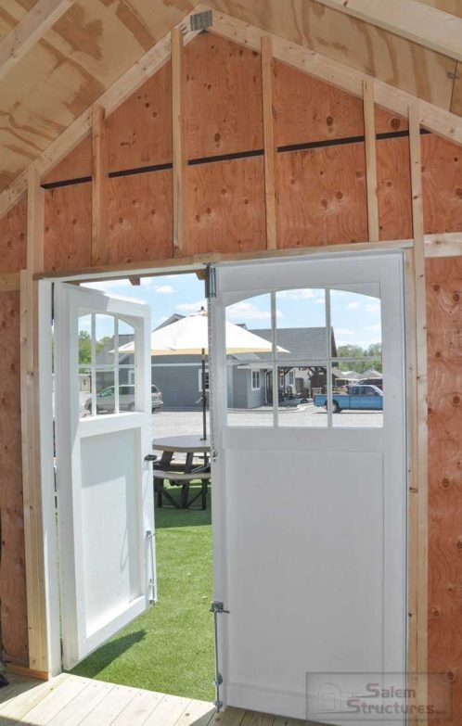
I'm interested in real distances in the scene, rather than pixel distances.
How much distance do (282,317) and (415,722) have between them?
1.87 metres

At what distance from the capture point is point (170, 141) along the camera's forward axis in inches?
108

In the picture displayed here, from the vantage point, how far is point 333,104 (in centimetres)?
248

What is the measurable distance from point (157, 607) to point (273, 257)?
8.40 ft

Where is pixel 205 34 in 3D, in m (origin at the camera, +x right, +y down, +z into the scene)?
(-0.13, -1.64, 2.69)

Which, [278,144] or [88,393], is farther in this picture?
[88,393]

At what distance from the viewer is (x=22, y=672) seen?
2.99m

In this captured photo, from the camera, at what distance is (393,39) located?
2057 mm

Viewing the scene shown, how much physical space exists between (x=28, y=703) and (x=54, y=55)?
315cm

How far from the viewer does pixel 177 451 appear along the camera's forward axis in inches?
230

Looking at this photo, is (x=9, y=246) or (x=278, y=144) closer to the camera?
(x=278, y=144)

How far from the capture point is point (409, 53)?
2.09 meters

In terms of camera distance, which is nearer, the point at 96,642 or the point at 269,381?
the point at 269,381

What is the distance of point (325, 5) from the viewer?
211cm

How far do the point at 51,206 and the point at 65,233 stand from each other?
184 millimetres

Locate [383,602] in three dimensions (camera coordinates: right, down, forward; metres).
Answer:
(0.69, 1.08, 2.43)

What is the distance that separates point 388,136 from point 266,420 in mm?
1405

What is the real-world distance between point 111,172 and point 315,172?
109 centimetres

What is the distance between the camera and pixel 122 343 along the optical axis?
11.9ft

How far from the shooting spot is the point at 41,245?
118 inches

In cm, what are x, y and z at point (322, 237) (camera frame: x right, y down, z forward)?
(42, -58, 248)
